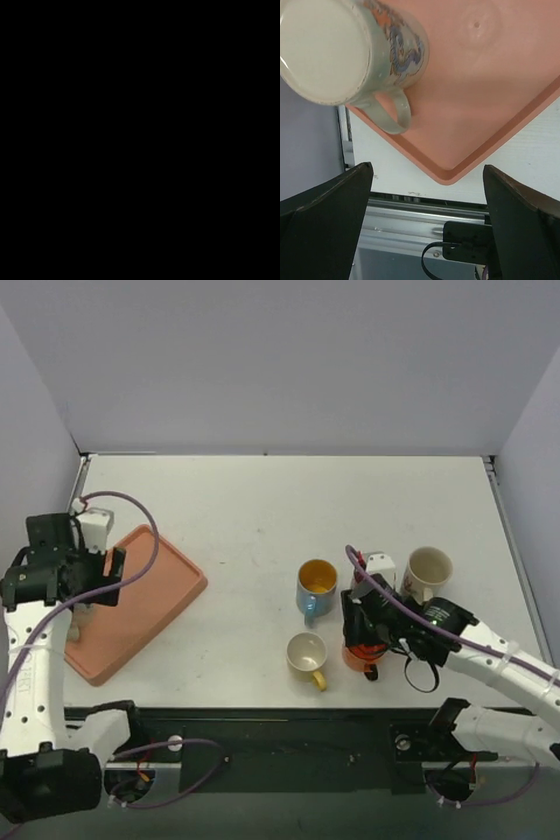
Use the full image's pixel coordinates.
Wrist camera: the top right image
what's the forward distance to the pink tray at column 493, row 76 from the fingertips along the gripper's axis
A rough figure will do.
145 mm in the pointing direction.

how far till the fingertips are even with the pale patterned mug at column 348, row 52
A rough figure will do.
Approx. 49 mm.

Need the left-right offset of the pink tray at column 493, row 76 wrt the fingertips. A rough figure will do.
It comes to 71 mm right.

